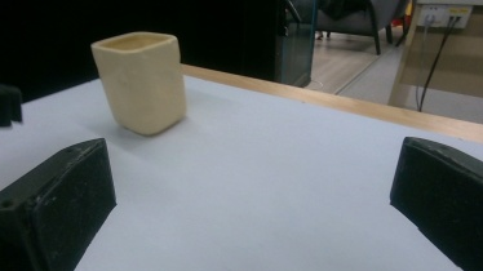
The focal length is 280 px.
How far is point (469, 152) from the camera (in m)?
0.305
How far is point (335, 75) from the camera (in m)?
2.528
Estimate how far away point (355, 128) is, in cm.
36.1
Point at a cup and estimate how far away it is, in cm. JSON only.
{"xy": [136, 56], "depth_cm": 30.5}
